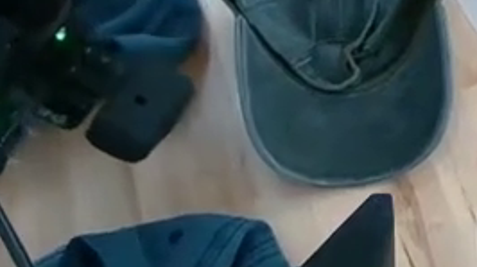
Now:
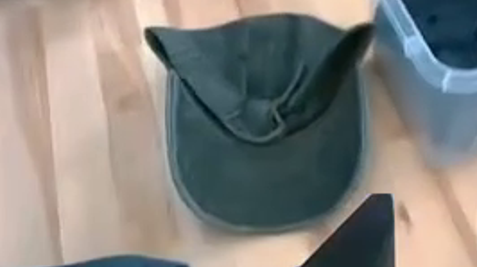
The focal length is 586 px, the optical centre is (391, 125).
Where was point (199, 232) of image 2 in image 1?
[278, 185]
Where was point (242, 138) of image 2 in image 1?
[316, 87]
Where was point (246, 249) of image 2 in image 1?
[326, 203]
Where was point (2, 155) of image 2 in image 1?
hidden
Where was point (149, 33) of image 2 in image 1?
out of view
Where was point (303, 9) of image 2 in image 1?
out of view
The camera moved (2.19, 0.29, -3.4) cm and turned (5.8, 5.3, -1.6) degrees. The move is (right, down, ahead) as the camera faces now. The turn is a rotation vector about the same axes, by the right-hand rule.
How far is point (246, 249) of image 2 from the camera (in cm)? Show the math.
Same point in image 1: (326, 203)
Lens distortion: small
Without the rotation = (326, 203) rotated by (-5.8, -5.3, 1.6) degrees = (265, 263)
Disparity in x = 265 - 246 = 19 px
Pixels from centre = 265 - 391 = -126 px
Depth = (focal length * move right - pixels from centre * move ahead) / disparity = (586 * 2.19 - (-126) * (-3.4)) / 19 = (1283.34 - 428.4) / 19 = 854.94 / 19 = 45.0 cm
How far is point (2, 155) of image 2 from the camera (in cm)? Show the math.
Same point in image 1: hidden, so can't triangulate
Depth by eye ~ 48.7 cm
